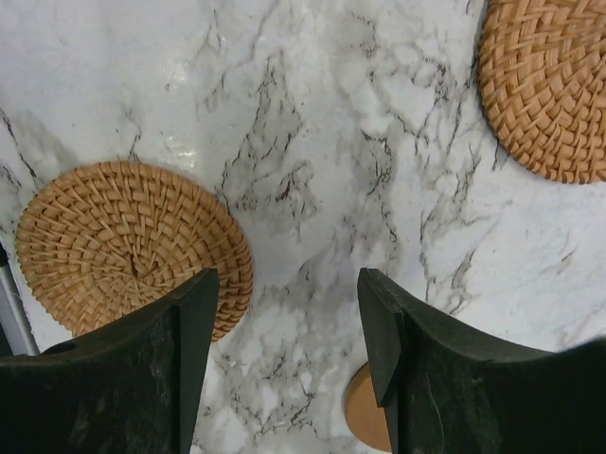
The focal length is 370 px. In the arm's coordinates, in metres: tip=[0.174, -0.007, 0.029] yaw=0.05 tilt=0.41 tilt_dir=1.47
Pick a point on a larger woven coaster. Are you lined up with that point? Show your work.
Larger woven coaster: pixel (543, 46)
Where the gripper would land: (285, 250)
Gap right in the image: about 0.092 m
Gap up in the image: about 0.082 m
Image right, in the arm's axes = (cos(yaw), sin(yaw)) = (cos(0.05), sin(0.05)) = (0.999, 0.050)
Image up, in the arm's axes = (-sin(yaw), cos(yaw)) = (-0.050, 0.999)
Move = gap right * image right + gap up * image up = 0.092 * (0.999, 0.050) + 0.082 * (-0.050, 0.999) = (0.088, 0.087) m
Goal = tip + move = (0.174, -0.007) + (0.088, 0.087) = (0.262, 0.080) m
Length of the move = sqrt(0.088^2 + 0.087^2) = 0.124 m
Lined up (within 0.02 m)? 0.124 >= 0.02, so no
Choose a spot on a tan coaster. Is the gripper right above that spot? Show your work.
Tan coaster: pixel (365, 418)
Where the gripper would land: (285, 250)
Gap right in the image: about 0.043 m
Gap up in the image: about -0.108 m
Image right, in the arm's axes = (cos(yaw), sin(yaw)) = (cos(0.05), sin(0.05)) = (0.999, 0.050)
Image up, in the arm's axes = (-sin(yaw), cos(yaw)) = (-0.050, 0.999)
Move = gap right * image right + gap up * image up = 0.043 * (0.999, 0.050) + (-0.108) * (-0.050, 0.999) = (0.048, -0.106) m
Goal = tip + move = (0.174, -0.007) + (0.048, -0.106) = (0.222, -0.113) m
Length of the move = sqrt(0.048^2 + (-0.106)^2) = 0.116 m
Lined up (within 0.02 m)? 0.116 >= 0.02, so no
